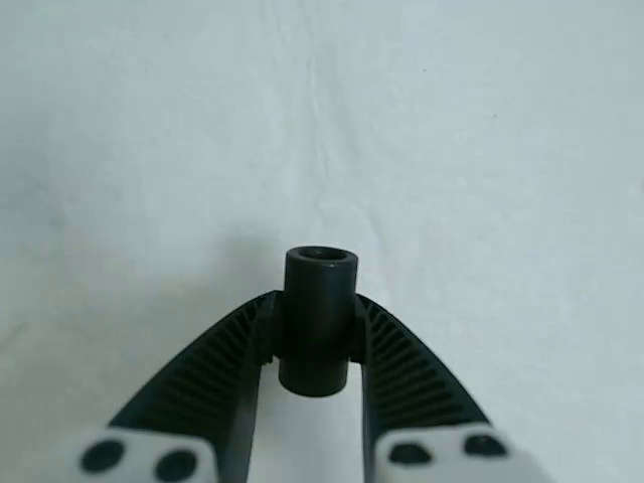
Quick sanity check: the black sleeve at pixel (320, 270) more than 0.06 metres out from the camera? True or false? true
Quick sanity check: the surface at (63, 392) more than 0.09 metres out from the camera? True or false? true
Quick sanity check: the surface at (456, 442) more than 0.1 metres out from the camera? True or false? false
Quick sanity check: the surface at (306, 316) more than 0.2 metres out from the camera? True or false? false
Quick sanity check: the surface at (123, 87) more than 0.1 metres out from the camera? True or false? true
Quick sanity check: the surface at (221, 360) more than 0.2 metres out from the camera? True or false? false
